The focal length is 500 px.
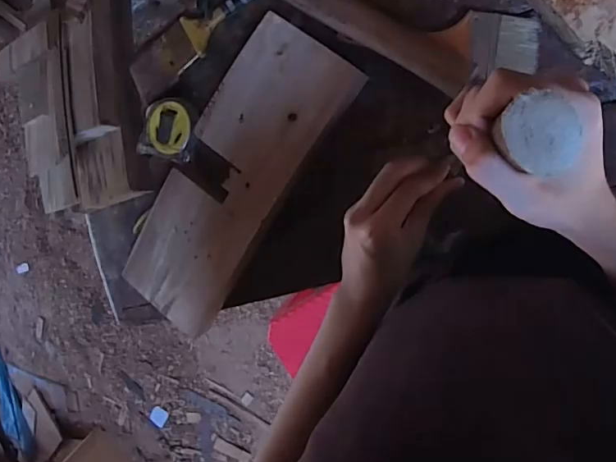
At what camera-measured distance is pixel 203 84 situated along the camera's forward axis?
521mm

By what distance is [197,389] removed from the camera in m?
1.644

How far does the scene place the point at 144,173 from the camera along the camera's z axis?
54.9 centimetres

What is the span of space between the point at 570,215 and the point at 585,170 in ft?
0.083

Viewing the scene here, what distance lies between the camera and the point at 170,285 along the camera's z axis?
525mm

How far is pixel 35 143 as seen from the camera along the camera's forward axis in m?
0.467

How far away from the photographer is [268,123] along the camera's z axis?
466 millimetres

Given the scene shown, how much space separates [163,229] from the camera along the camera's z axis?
521 mm

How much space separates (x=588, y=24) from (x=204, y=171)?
388mm

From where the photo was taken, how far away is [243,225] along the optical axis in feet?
1.602

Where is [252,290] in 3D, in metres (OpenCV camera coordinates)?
(-0.062, 0.065, 0.547)

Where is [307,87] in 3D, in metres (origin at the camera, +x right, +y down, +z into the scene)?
(-0.003, -0.130, 0.449)

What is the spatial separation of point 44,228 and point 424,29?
179.5 centimetres

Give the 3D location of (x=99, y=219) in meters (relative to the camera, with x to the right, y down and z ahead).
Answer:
(-0.267, -0.010, 0.599)

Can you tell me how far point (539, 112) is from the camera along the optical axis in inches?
7.45
